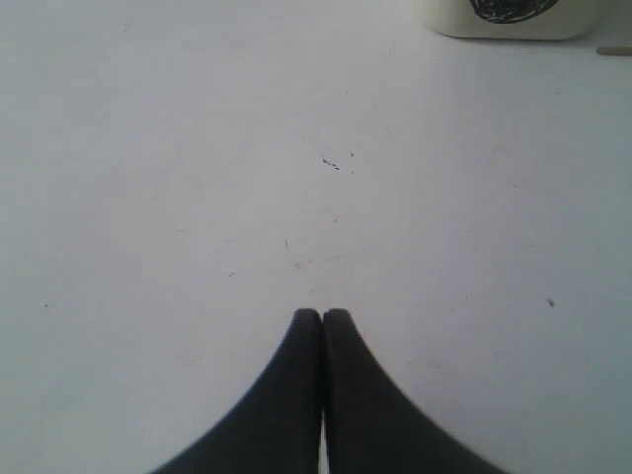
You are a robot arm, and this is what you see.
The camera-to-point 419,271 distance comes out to 0.260 metres.
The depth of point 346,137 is 0.336 metres.
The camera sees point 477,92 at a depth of 0.364 metres.
